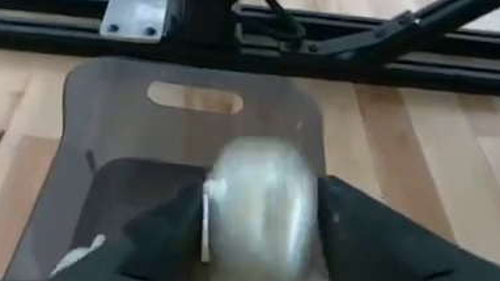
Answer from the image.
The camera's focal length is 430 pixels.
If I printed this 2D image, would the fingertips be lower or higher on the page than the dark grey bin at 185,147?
Lower.
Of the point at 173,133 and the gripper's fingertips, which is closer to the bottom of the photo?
The gripper's fingertips.
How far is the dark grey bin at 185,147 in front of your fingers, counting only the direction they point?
17.5 centimeters.
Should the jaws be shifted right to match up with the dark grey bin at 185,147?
No
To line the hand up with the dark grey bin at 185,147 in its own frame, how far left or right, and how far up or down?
Left 4.0 centimeters, down 6.0 centimeters.
